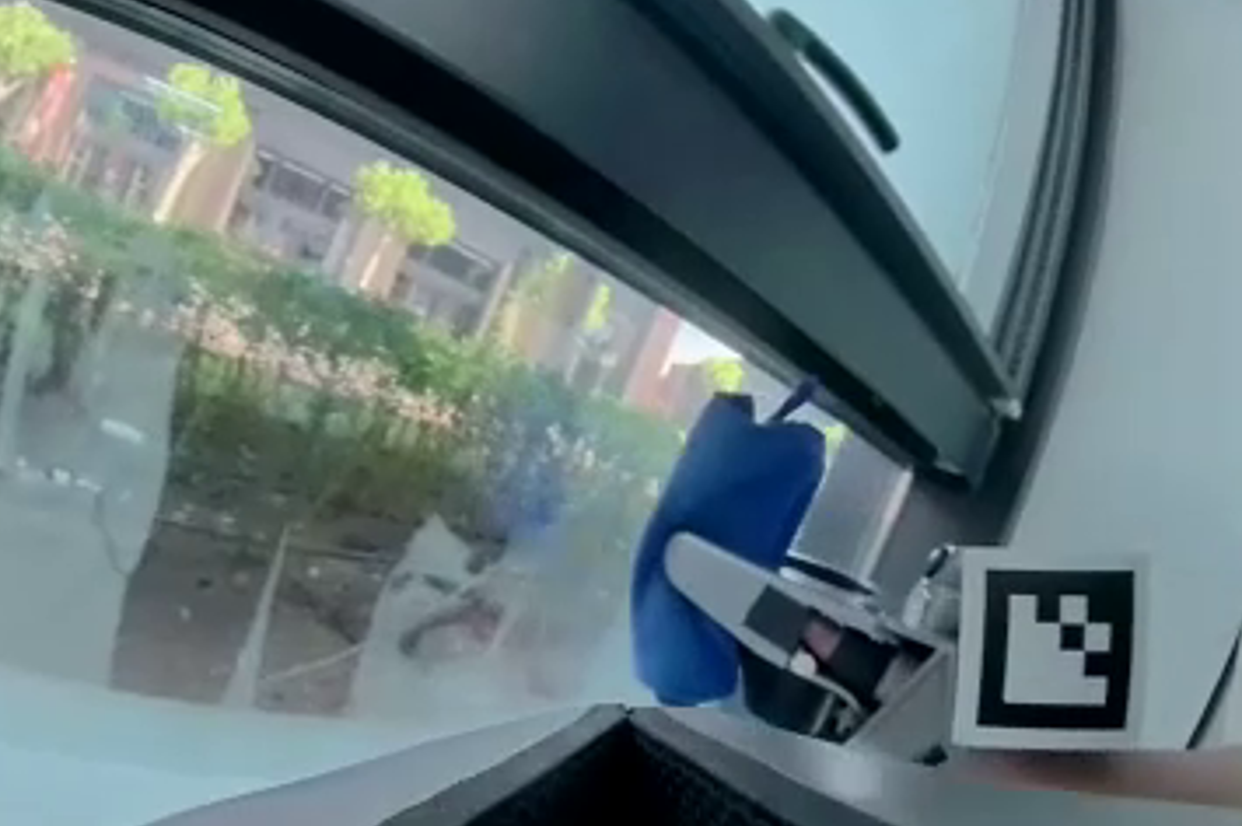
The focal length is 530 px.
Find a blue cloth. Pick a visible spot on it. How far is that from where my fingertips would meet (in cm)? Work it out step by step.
Where the fingertips would meet: pixel (650, 695), depth ≈ 11.0 cm
Blue cloth: pixel (746, 477), depth ≈ 23.0 cm
Ahead = object depth - fingertip depth = 23.0 - 11.0 = 12.0 cm
Right of the fingertips ≈ 5.1 cm
Down from the fingertips ≈ -4.2 cm
Total distance = √(ahead² + right² + down²) = √(12.0² + 5.1² + (-4.2)²) = 13.7 cm
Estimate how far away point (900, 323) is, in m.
0.331
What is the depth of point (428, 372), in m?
0.275
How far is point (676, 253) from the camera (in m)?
0.238
